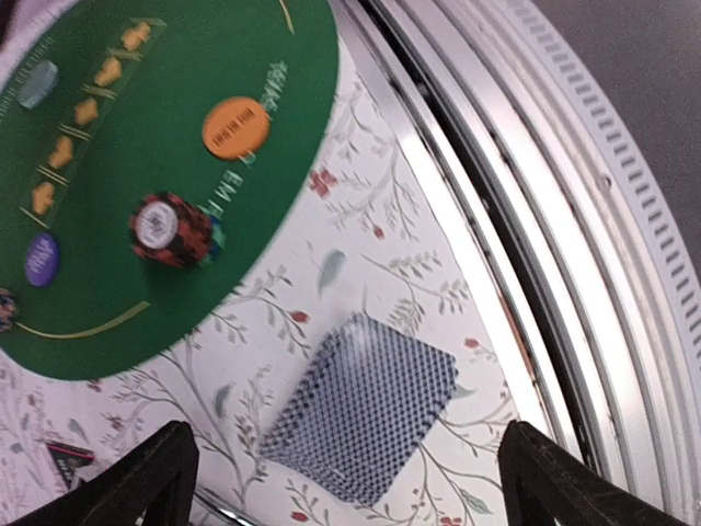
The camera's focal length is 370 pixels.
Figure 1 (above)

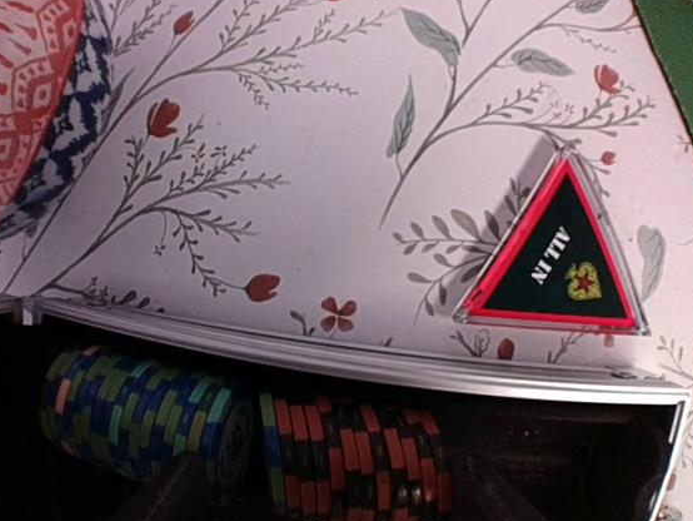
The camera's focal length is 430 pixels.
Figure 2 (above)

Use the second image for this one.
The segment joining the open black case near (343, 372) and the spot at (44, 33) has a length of 17.6 centimetres.
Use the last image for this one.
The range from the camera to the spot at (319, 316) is 13.6 centimetres.
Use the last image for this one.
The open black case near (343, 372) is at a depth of 10.2 centimetres.
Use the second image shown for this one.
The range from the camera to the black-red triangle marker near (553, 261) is 12.4 centimetres.
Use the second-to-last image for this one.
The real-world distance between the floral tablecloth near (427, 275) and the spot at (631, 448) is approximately 19.4 centimetres.
